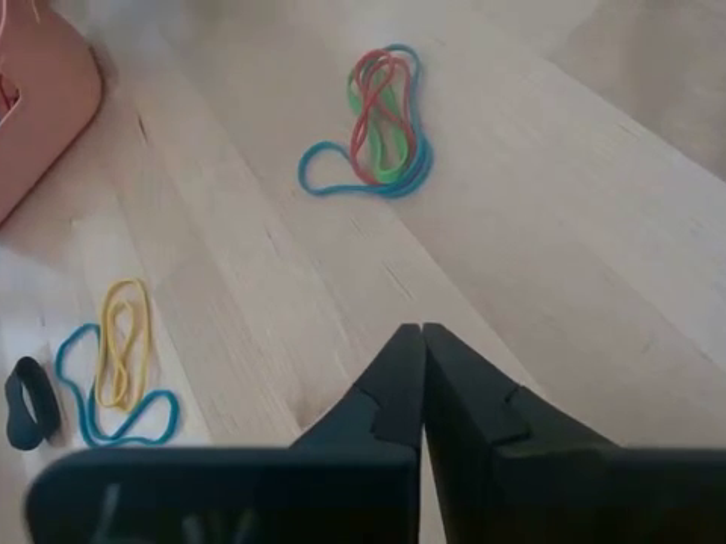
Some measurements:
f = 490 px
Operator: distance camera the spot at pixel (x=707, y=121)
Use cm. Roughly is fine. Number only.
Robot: 17
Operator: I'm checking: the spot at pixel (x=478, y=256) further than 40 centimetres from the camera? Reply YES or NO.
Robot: NO
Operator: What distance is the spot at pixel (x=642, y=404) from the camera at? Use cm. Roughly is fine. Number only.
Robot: 16
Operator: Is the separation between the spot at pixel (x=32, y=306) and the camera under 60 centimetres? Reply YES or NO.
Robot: YES
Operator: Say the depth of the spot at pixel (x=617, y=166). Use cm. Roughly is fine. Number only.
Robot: 18
